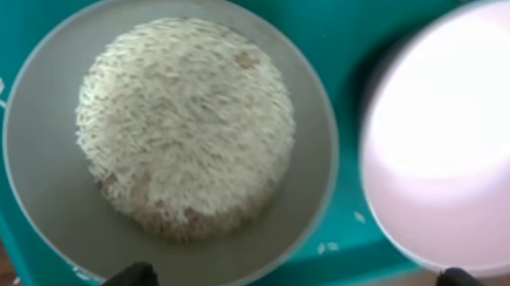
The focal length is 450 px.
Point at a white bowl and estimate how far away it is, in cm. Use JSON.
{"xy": [501, 120], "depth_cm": 21.7}
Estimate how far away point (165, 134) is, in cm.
19.6
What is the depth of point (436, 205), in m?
0.218
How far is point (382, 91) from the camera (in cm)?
16.6
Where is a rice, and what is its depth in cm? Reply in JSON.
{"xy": [186, 116], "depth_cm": 19.5}
